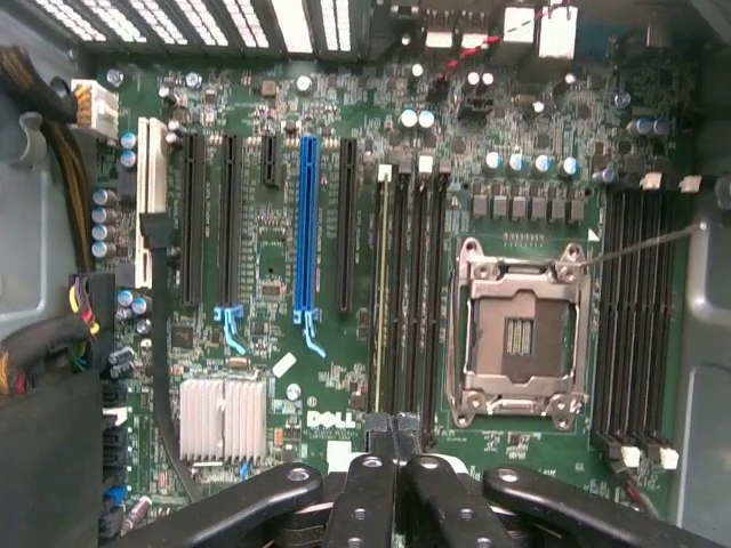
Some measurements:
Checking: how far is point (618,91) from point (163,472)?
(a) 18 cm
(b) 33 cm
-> b
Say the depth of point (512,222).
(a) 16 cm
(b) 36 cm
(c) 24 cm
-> c
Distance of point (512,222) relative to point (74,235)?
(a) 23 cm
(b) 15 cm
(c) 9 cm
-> a
